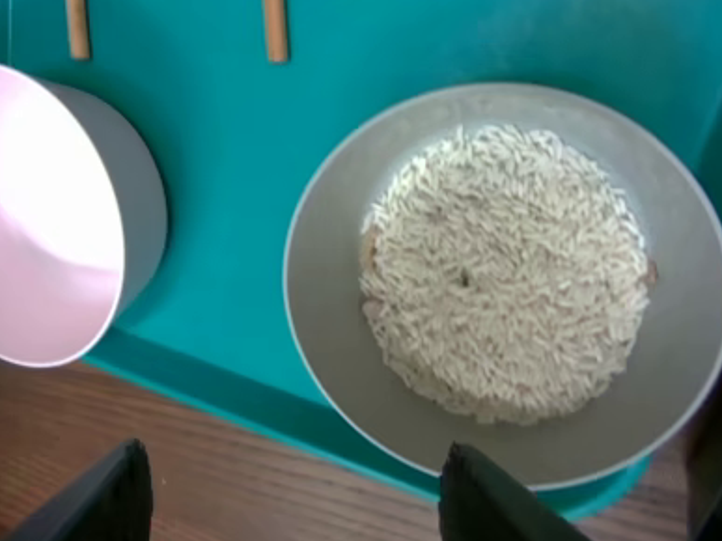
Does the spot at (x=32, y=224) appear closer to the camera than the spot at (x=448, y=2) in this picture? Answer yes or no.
No

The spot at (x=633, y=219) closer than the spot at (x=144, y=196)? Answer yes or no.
Yes

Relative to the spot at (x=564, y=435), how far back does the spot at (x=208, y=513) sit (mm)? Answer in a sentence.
The spot at (x=208, y=513) sits 103 mm further back.

